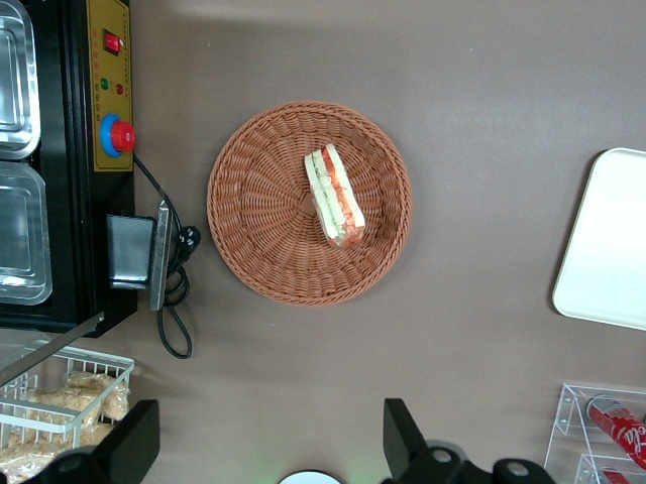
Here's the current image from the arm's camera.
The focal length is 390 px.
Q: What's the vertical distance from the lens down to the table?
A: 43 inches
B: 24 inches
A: B
